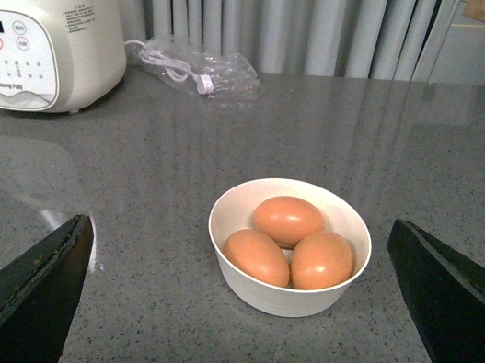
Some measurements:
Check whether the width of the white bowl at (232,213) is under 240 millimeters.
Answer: Yes.
